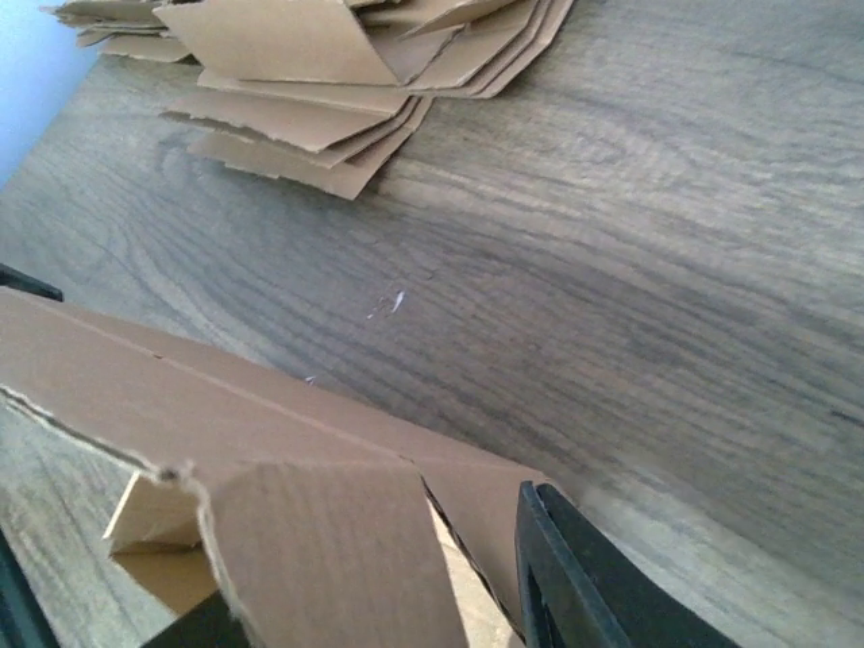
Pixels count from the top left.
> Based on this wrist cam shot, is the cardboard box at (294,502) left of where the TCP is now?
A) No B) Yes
B
